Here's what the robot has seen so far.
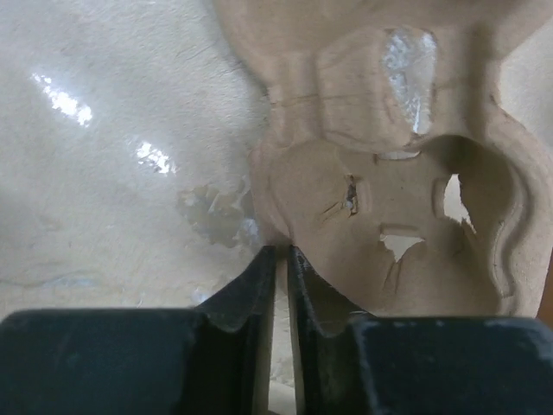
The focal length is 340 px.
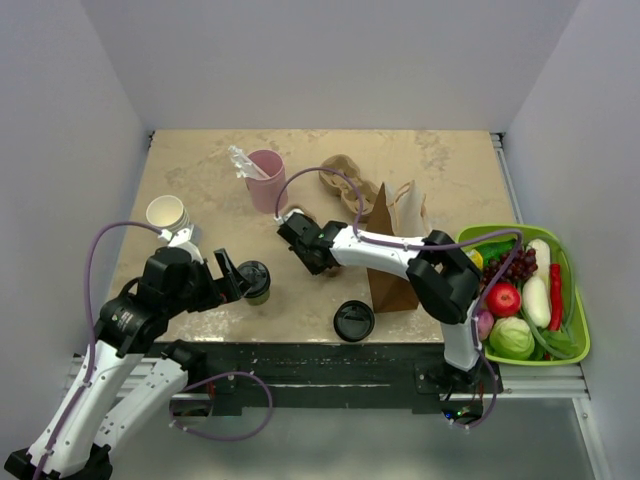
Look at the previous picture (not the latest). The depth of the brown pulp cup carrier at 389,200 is 16 centimetres.
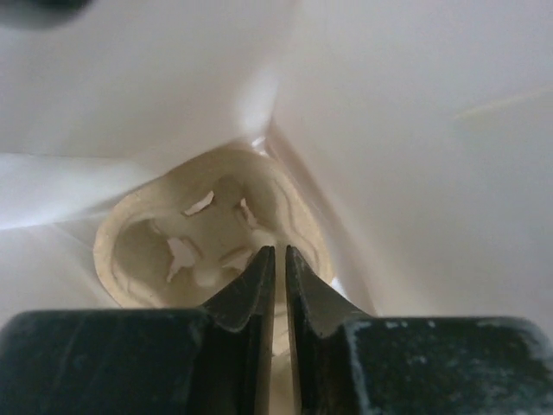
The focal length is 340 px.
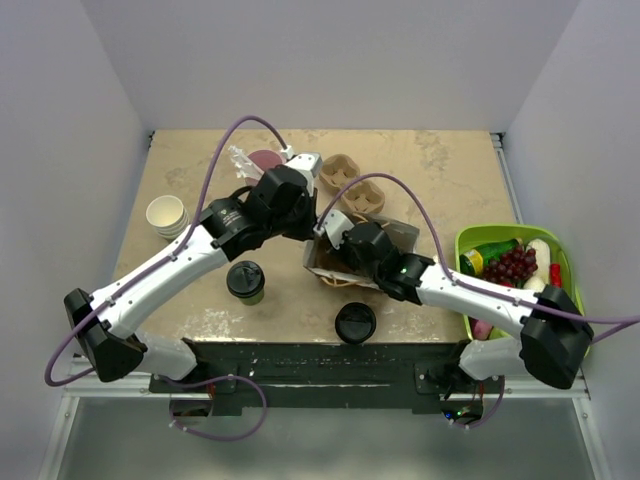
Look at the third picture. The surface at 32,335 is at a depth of 3 centimetres.
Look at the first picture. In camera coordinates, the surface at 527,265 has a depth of 12 centimetres.
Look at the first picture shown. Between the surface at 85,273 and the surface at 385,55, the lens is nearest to the surface at 385,55.
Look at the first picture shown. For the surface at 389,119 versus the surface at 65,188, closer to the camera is the surface at 389,119.
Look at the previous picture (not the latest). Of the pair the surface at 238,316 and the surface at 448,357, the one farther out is the surface at 238,316.
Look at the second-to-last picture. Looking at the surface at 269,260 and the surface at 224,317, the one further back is the surface at 269,260.
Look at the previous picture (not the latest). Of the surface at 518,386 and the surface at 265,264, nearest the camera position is the surface at 518,386.
